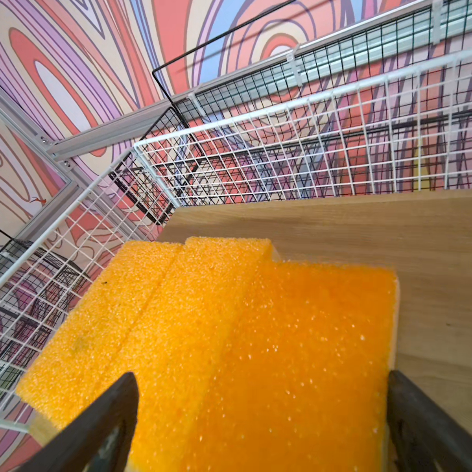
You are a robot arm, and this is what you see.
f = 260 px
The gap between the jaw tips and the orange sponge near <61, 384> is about 13.1 centimeters.
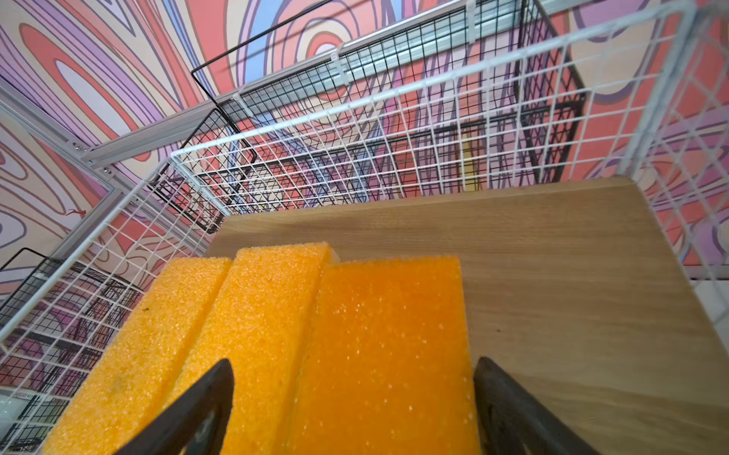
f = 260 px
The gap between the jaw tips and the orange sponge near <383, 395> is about 1.3 centimeters.
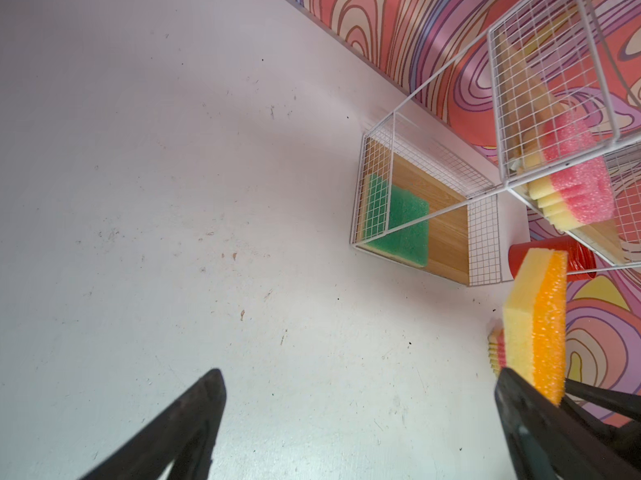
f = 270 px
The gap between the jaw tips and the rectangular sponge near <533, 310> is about 10.6 centimeters.
